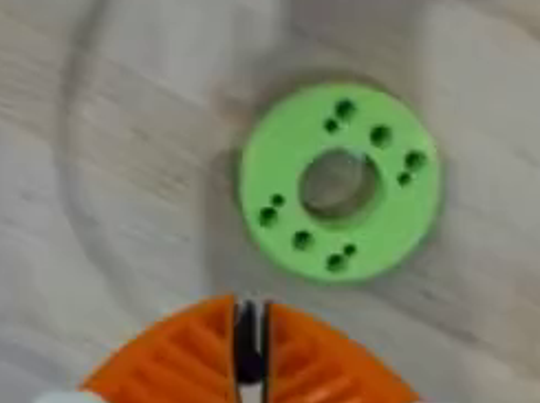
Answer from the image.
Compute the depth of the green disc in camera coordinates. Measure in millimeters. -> 344 millimetres
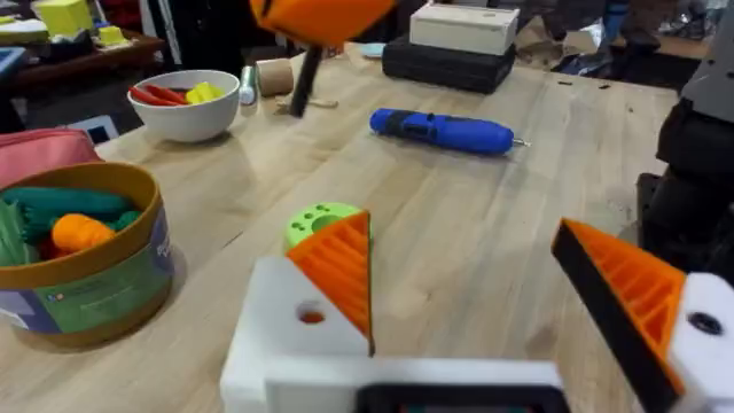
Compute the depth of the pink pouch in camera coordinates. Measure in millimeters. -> 449 millimetres
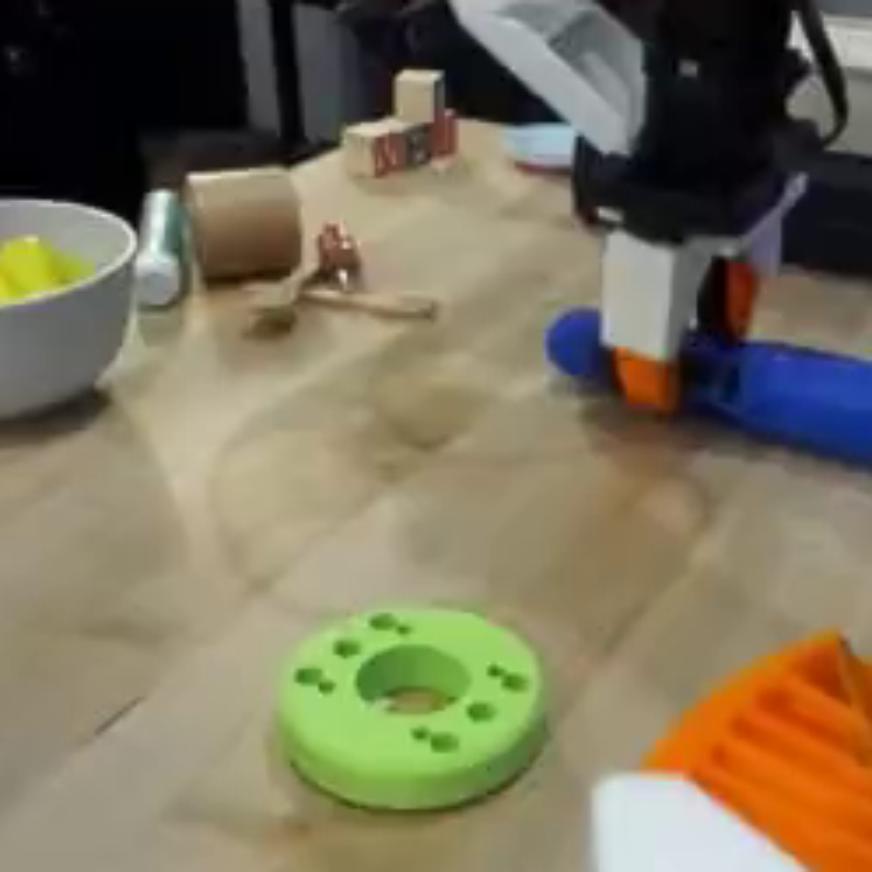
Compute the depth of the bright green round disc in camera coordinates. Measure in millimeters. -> 445 millimetres
